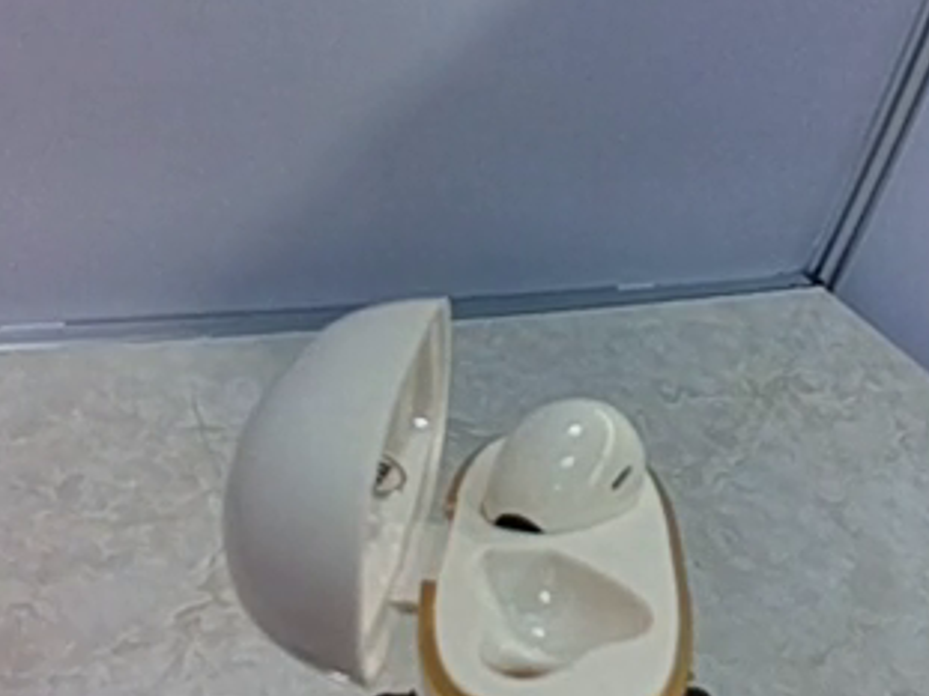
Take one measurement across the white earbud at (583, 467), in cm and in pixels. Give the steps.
Physical size ≈ 1.4 cm
Endpoints: (494, 467), (643, 467)
Size in pixels = 643 - 494 = 149 px
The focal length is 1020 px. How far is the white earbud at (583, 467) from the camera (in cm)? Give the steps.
Depth = focal length * physical size / size in pixels = 1020 * 1.4 / 149 = 9.6 cm
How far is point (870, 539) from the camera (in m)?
0.666
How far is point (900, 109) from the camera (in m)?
1.012
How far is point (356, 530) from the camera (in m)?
0.076
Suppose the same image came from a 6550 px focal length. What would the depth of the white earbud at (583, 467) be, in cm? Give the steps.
Depth = focal length * physical size / size in pixels = 6550 * 1.4 / 149 = 61.5 cm
